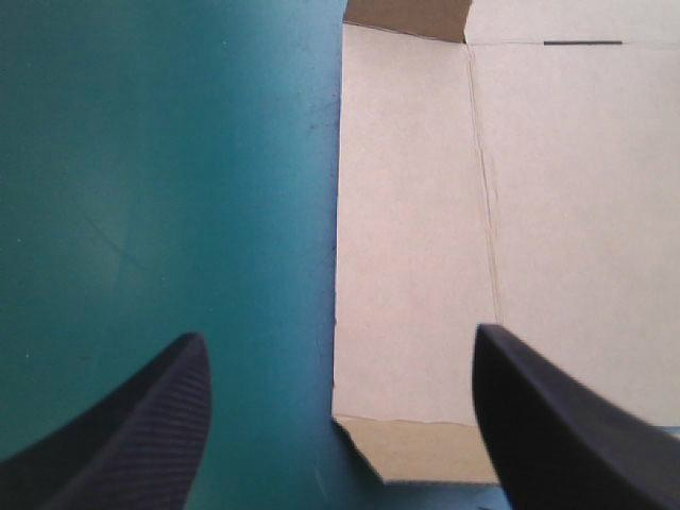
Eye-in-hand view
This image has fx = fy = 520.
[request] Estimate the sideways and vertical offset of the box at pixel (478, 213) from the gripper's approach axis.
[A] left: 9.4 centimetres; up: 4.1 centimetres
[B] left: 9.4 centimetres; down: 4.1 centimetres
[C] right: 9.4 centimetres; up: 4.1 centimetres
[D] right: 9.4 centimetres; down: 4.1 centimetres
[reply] D
